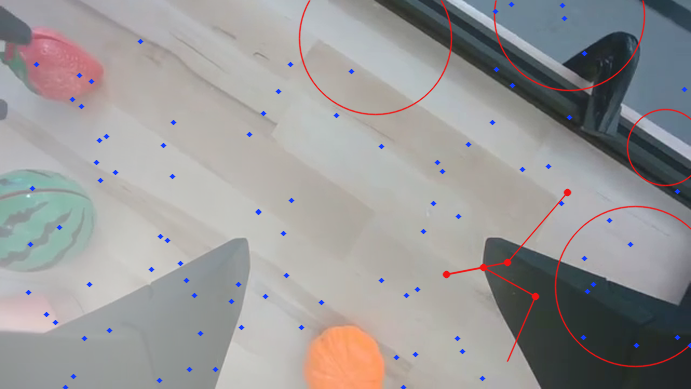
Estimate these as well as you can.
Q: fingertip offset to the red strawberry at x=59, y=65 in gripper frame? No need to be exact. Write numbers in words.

Left by eight inches, then up by two inches, then forward by six inches.

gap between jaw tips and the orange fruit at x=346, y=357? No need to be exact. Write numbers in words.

Five inches.

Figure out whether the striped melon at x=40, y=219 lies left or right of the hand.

Left.

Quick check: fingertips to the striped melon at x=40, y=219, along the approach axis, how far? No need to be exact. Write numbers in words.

Four inches.

